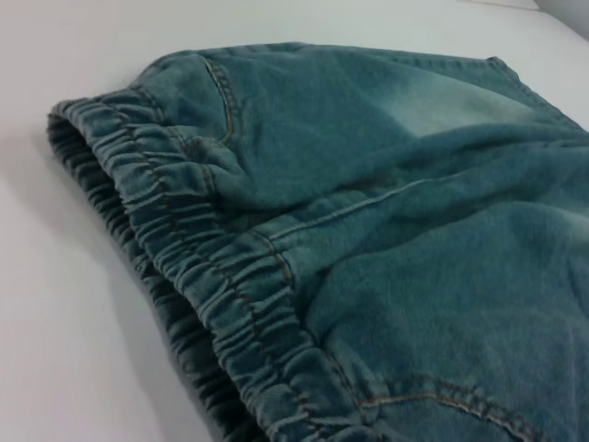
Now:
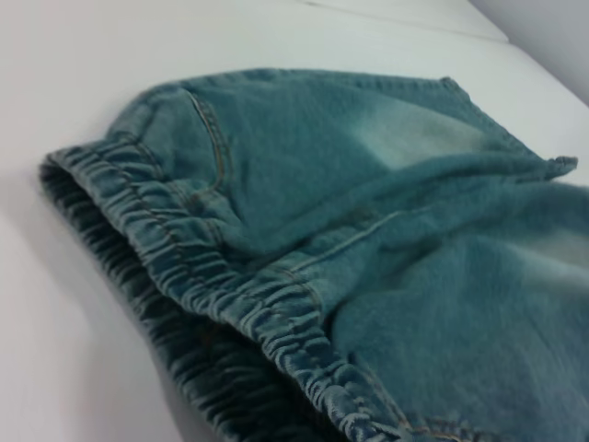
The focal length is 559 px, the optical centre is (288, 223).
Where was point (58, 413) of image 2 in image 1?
out of view
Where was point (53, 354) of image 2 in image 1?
[74, 389]
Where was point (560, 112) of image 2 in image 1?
out of view
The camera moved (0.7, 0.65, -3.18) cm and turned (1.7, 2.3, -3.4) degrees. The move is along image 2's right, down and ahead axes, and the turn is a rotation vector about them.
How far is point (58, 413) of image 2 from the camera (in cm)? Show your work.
Match in image 1: out of view, so can't triangulate
Estimated depth: about 20.3 cm
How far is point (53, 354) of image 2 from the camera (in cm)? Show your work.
Match in image 1: (74, 389)
Lens distortion: small
Without the rotation = (74, 389) rotated by (-1.7, -2.3, 3.4) degrees = (35, 396)
Disparity in y = 396 - 354 = 42 px
Pixels from centre = 396 - 223 = 173 px
Depth = (focal length * move down - pixels from centre * move ahead) / disparity = (559 * 0.65 - 173 * (-3.18)) / 42 = (363.35 - (-550.14)) / 42 = 913.49 / 42 = 21.7 cm
